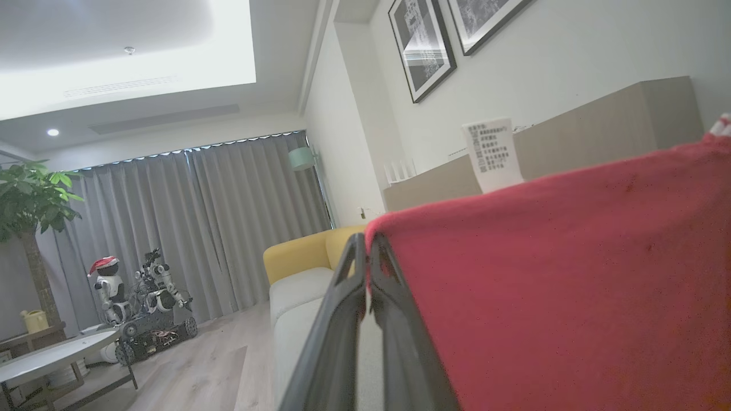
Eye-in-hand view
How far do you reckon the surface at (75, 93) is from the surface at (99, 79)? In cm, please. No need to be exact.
~27 cm
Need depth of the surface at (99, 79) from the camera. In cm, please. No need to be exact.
~227 cm
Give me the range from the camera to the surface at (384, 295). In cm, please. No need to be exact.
~8 cm
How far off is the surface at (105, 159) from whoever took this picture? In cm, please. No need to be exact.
~303 cm
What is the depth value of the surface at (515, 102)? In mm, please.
~1154 mm
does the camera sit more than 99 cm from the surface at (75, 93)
yes
